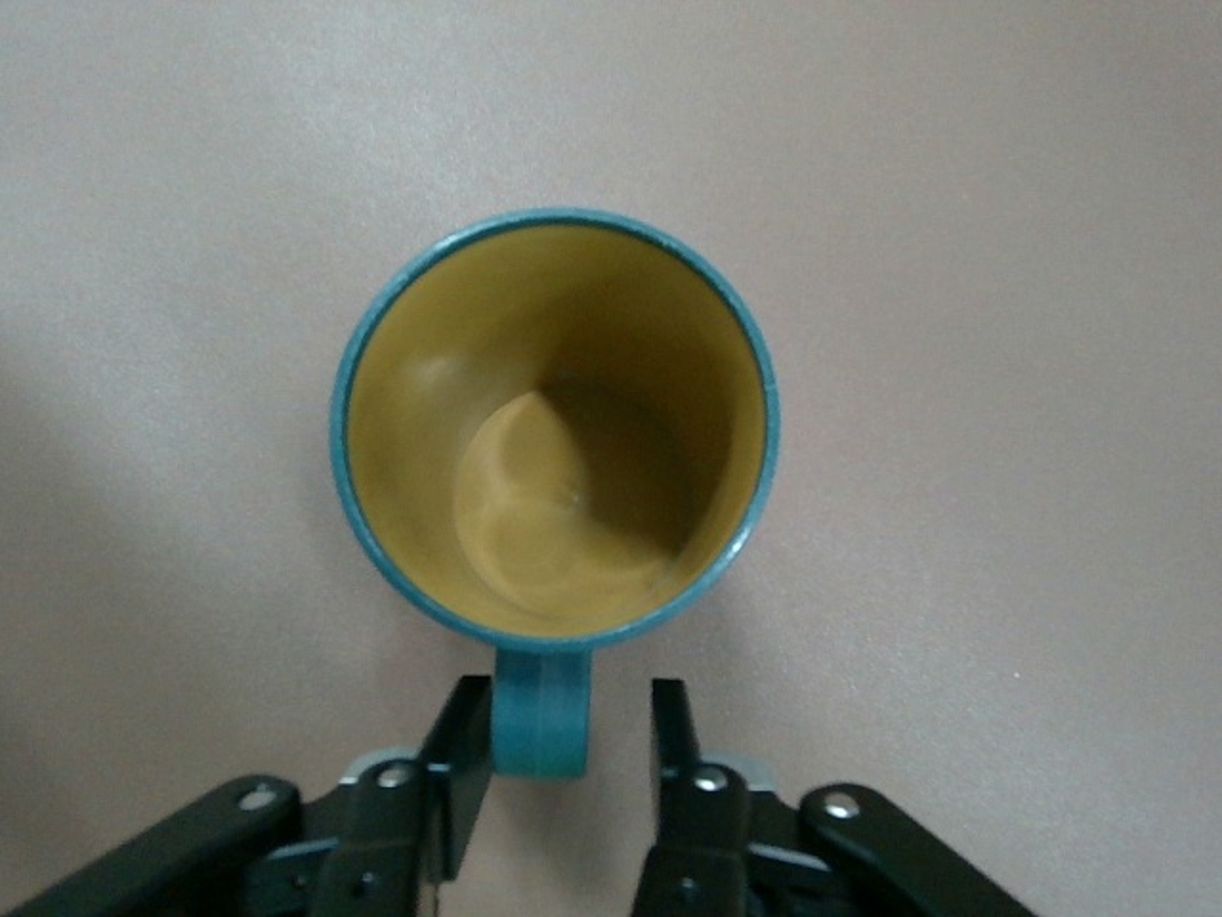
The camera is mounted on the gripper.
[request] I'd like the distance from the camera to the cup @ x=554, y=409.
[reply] 9.0in
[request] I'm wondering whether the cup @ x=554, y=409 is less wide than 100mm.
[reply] yes
